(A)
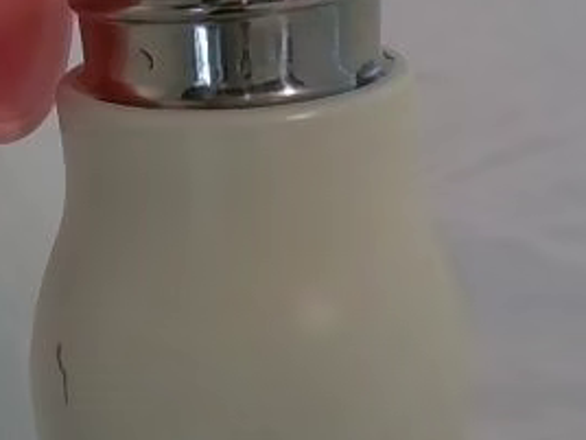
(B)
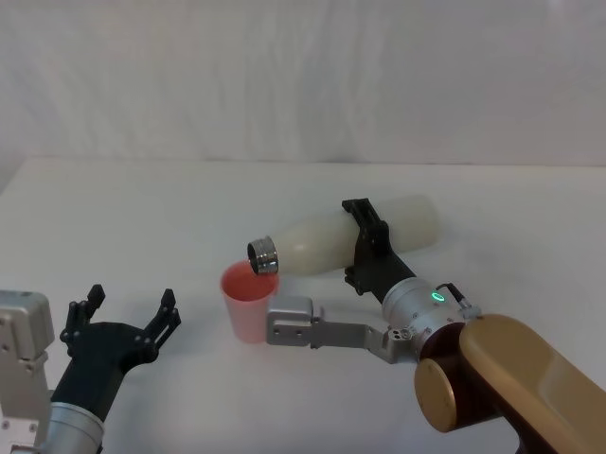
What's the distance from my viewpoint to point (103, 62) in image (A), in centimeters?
10.6 cm.
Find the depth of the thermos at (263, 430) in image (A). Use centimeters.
11.0 cm.
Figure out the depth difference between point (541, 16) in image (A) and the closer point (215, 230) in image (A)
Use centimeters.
33.2 cm.
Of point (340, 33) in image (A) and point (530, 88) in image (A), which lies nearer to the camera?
Point (340, 33) in image (A).
